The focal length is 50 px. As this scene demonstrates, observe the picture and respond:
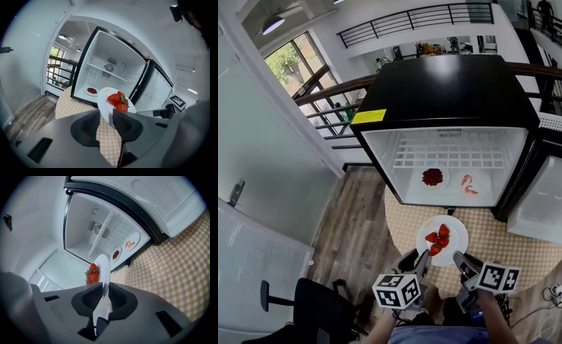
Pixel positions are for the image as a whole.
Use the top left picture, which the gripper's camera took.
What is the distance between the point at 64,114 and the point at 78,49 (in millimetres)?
5437

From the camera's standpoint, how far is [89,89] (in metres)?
0.404

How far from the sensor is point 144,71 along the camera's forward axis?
299 millimetres

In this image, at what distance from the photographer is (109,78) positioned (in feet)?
1.637

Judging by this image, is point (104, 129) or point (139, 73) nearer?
point (104, 129)

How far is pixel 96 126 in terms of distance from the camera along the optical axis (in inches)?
3.54

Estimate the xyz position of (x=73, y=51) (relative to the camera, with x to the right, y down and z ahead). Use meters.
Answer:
(-2.761, -2.884, 3.536)

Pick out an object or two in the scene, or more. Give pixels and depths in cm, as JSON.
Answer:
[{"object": "plate", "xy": [105, 99], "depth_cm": 14.2}]

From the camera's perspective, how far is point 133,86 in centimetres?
34.1

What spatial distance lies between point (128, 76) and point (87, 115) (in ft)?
1.462

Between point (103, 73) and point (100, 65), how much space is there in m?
0.078

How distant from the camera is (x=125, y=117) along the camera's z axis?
0.070 metres

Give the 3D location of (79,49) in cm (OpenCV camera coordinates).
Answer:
(-240.7, -328.2, 383.4)

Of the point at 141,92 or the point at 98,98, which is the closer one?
the point at 98,98

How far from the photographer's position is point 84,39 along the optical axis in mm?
3140

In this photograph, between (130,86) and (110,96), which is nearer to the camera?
(110,96)

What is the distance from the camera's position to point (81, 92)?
1.106 feet

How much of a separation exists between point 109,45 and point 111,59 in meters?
0.160
